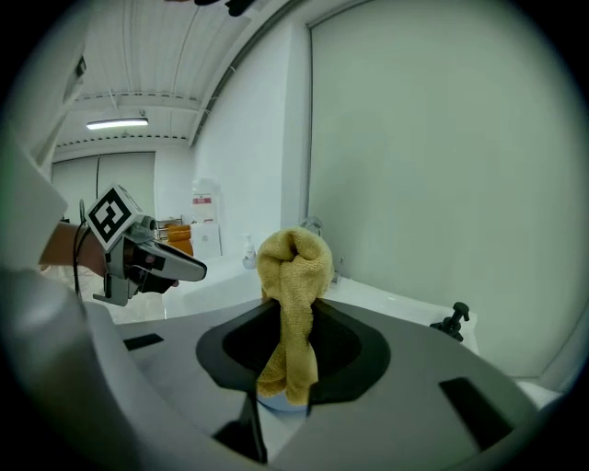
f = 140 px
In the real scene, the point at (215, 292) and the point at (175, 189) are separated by 4238 millimeters, point to point.
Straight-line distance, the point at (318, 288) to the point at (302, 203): 640 millimeters.
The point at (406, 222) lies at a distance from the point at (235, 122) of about 1359 millimeters.
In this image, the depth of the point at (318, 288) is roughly 94 millimeters.
